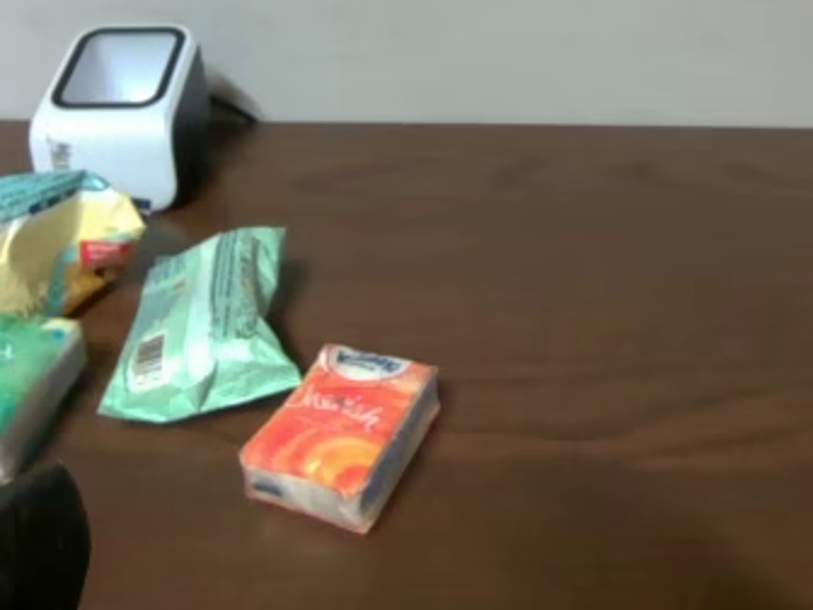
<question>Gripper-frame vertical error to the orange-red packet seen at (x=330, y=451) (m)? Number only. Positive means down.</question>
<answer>0.115</answer>
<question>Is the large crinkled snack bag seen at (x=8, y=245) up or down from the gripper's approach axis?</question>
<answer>down</answer>
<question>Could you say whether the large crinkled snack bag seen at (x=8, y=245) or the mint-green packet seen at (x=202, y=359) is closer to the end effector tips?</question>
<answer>mint-green packet</answer>
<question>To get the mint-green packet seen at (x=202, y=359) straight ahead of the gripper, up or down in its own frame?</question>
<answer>down</answer>
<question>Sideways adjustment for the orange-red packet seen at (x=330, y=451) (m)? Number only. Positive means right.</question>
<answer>-0.052</answer>
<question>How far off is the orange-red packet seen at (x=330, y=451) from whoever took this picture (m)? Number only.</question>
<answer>0.285</answer>
